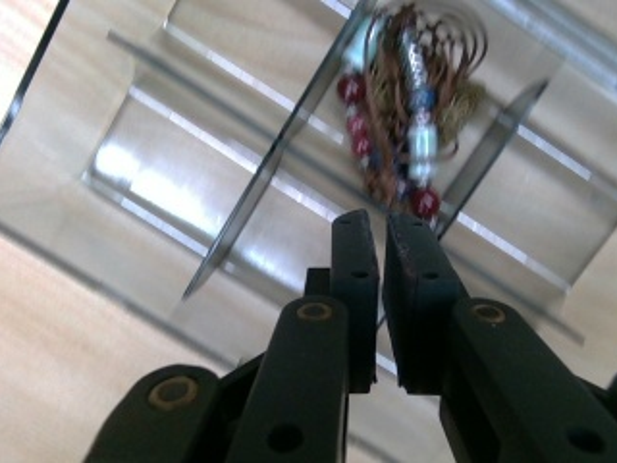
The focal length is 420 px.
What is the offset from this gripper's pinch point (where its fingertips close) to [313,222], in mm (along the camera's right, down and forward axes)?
(-16, -10, 48)

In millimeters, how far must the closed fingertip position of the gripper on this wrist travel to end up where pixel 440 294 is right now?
38

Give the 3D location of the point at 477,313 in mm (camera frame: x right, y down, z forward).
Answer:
(29, 14, 69)

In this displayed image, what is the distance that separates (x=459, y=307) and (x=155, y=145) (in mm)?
130

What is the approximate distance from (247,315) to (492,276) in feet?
0.317

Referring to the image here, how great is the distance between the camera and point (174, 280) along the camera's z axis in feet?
0.557

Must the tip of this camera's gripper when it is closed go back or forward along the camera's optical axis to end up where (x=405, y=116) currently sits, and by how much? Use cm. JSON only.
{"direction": "forward", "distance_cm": 2.1}

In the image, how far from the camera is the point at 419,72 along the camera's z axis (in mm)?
129

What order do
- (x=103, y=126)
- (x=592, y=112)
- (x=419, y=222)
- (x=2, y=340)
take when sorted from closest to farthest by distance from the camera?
(x=419, y=222)
(x=592, y=112)
(x=103, y=126)
(x=2, y=340)

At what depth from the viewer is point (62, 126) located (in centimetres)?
16.4

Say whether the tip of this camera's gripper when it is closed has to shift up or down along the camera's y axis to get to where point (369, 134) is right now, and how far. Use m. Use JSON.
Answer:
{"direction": "up", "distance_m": 0.039}

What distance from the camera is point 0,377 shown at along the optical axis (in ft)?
0.607

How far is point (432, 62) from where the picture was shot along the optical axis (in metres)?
0.131

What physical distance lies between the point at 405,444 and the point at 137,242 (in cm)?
13.7

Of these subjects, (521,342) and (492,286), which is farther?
(492,286)

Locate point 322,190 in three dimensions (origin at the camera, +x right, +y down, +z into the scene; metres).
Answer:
(0.006, -0.015, 0.156)

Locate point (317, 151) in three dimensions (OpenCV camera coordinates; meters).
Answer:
(0.004, -0.029, 0.153)

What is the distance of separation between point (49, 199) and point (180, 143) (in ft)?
0.187

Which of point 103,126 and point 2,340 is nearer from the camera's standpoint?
point 103,126

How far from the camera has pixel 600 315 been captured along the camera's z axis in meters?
0.137

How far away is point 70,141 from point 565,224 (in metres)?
0.188

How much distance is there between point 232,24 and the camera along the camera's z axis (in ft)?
0.489

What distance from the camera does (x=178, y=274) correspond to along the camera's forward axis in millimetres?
169

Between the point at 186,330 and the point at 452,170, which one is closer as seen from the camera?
the point at 452,170

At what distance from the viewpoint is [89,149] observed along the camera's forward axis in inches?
6.46

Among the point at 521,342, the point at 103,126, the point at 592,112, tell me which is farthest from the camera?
the point at 103,126
